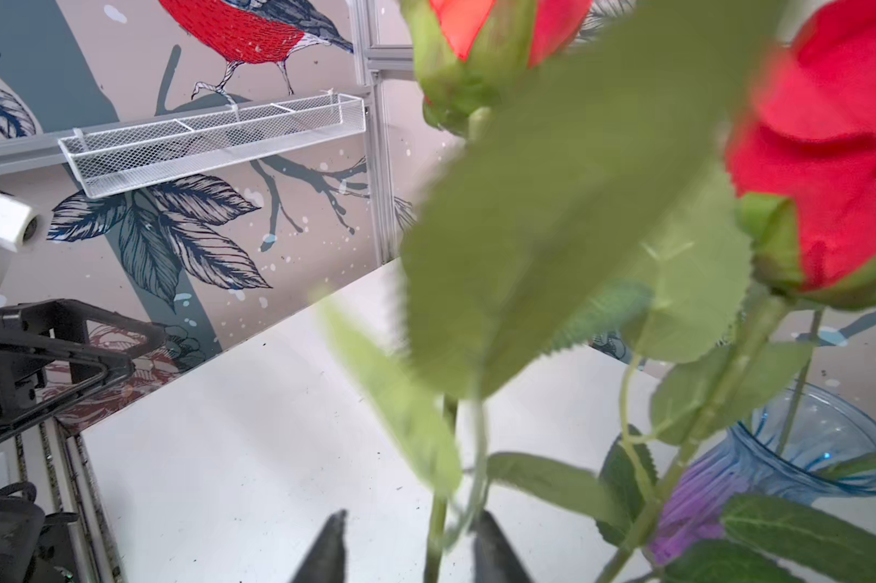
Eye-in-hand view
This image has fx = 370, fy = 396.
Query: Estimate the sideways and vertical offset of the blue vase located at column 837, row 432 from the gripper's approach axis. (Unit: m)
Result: 0.324 right / 0.107 down
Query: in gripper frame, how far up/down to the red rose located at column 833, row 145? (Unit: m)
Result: 0.084 up
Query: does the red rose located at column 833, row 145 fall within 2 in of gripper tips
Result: No
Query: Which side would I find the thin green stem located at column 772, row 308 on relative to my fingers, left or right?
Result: right
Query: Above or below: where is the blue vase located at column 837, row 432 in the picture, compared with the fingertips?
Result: Above
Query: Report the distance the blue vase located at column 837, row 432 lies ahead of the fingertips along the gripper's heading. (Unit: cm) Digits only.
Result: 14.4
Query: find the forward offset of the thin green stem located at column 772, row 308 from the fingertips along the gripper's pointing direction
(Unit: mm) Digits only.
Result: 26
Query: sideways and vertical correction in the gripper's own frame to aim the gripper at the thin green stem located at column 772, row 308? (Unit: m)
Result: 0.098 right / 0.046 up
